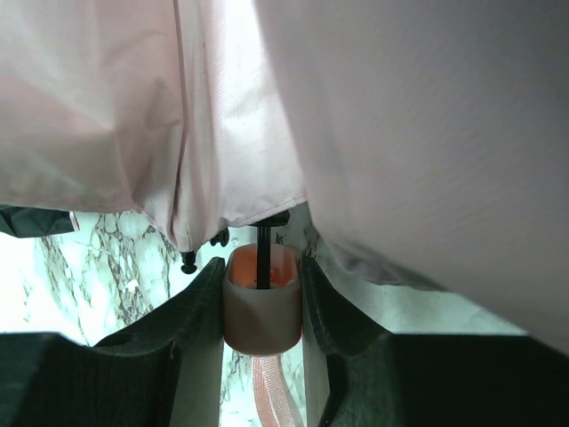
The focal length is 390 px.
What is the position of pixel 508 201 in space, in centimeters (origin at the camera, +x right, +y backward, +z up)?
(7.8, -13.3, 0.4)

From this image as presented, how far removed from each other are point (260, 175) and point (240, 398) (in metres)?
0.12

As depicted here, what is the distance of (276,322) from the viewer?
0.12m

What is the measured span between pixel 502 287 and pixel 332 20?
0.12m

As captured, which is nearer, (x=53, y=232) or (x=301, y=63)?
(x=301, y=63)

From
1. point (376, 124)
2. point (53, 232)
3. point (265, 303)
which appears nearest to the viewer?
point (265, 303)

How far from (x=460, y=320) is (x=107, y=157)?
150mm

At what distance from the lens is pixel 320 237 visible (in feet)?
0.53

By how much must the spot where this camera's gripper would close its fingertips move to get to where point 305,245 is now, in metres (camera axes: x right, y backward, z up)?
(0.016, -0.015, 0.007)

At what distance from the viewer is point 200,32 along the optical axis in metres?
0.14

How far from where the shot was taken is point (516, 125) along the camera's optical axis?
12.8cm

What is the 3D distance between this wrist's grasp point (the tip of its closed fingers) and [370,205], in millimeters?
47

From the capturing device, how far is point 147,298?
20.1cm

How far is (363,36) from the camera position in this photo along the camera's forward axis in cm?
13.7

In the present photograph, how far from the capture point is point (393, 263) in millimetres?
154

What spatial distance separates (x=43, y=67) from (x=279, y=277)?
4.59 inches

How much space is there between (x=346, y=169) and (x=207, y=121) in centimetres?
5.7

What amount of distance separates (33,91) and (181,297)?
0.10 meters

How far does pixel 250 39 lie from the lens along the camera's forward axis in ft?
0.47

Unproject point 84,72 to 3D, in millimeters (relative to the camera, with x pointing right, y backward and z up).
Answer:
(-75, -144, 53)

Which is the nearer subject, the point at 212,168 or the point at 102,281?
the point at 212,168

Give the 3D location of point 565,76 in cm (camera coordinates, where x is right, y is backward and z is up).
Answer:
(9.0, -12.2, 4.4)

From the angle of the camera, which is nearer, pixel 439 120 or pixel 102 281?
pixel 439 120

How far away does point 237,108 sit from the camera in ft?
0.48

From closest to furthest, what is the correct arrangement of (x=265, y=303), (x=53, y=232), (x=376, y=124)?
(x=265, y=303) < (x=376, y=124) < (x=53, y=232)

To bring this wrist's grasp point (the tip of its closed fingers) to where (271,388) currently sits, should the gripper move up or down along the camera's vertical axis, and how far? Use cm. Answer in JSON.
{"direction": "down", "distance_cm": 6.2}

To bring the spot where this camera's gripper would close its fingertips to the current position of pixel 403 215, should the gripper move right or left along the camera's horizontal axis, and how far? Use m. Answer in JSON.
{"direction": "right", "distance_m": 0.052}
